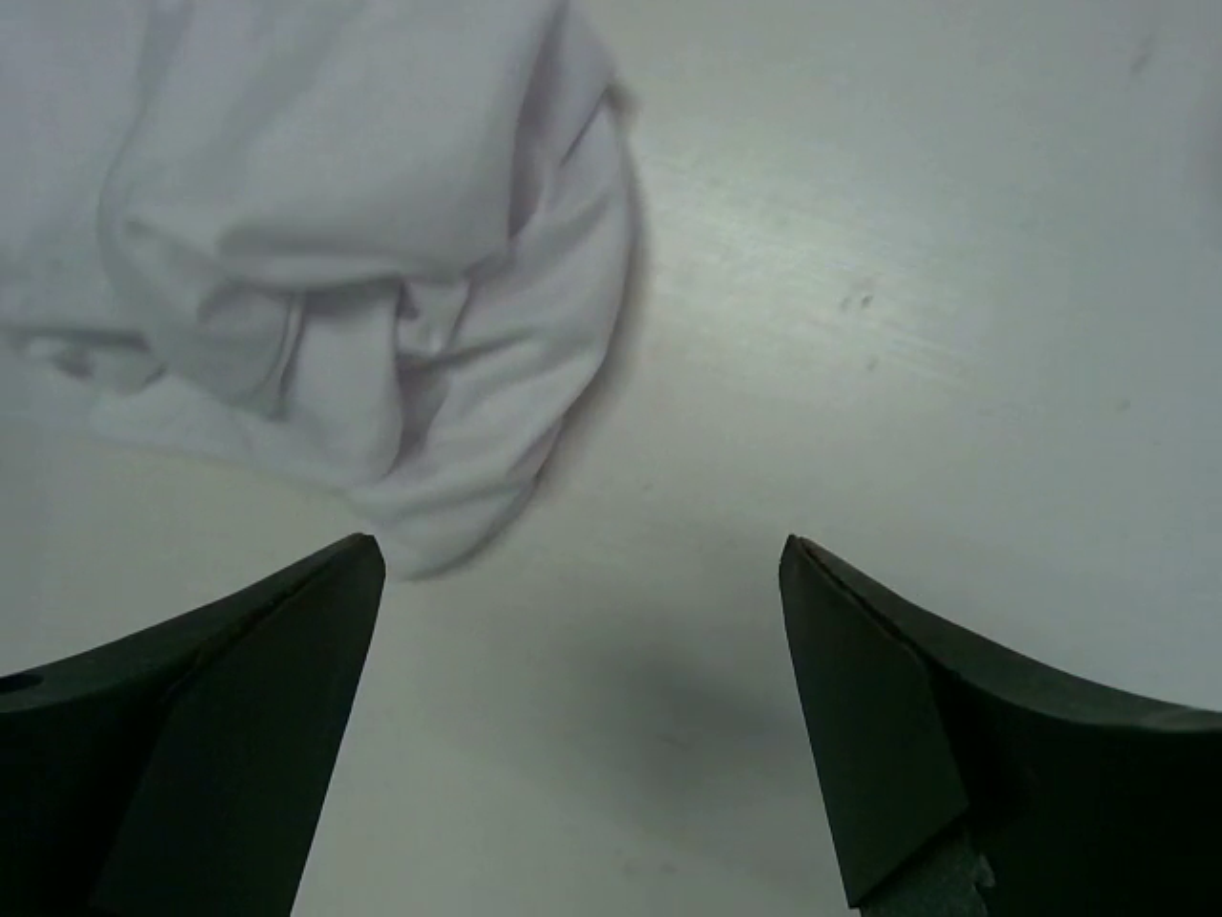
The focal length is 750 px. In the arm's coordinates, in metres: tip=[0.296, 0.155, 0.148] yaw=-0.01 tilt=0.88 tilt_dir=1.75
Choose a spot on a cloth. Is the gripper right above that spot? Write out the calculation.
Cloth: pixel (316, 237)
Where the gripper would land: (675, 504)
Offset right in the image ~ -0.095 m
Offset up in the image ~ 0.082 m
Image right, in the arm's axes = (cos(yaw), sin(yaw)) = (cos(-0.01), sin(-0.01)) = (1.000, -0.010)
Image up, in the arm's axes = (-sin(yaw), cos(yaw)) = (0.010, 1.000)
Move = offset right * image right + offset up * image up = -0.095 * (1.000, -0.010) + 0.082 * (0.010, 1.000) = (-0.094, 0.083) m
Goal = tip + move = (0.296, 0.155) + (-0.094, 0.083) = (0.202, 0.238) m
Length of the move = sqrt((-0.094)**2 + 0.083**2) = 0.125 m
Lined up (within 0.02 m)? 0.125 >= 0.02, so no
